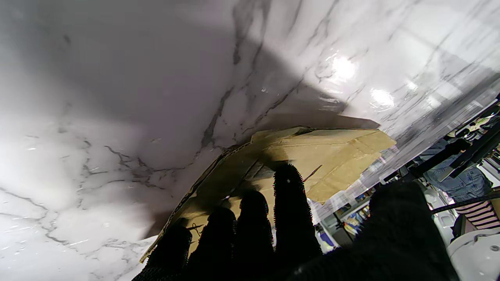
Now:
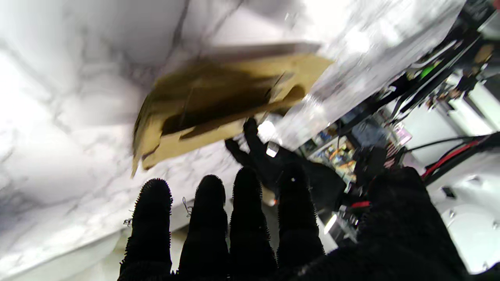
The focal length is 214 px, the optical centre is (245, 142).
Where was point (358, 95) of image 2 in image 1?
[402, 159]
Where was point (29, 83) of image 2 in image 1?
[11, 207]
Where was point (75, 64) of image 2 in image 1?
[74, 180]
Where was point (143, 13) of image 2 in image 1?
[167, 118]
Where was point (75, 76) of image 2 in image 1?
[74, 191]
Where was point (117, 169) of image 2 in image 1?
[127, 266]
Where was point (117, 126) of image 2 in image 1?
[128, 229]
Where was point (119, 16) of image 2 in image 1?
[134, 125]
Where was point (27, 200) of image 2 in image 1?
out of view
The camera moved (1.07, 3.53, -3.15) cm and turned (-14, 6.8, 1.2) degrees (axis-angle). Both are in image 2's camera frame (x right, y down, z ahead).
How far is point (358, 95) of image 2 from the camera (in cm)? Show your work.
In image 1: (402, 159)
Lens distortion: small
Without the rotation = (402, 159) rotated by (14, -6.8, -1.2) degrees = (367, 104)
Parallax in x = 367 - 358 = 9 px, too small to triangulate
Depth ~ 65.7 cm
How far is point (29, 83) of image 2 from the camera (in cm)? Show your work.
In image 1: (11, 207)
Lens distortion: too large to triangulate
Depth ~ 9.9 cm
